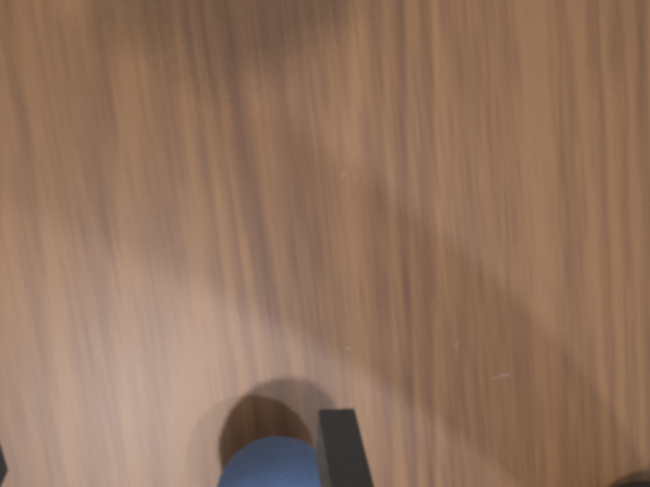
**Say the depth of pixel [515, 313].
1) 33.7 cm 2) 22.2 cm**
1

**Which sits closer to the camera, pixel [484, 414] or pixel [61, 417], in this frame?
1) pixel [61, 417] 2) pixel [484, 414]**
1

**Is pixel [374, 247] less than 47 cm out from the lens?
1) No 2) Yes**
2

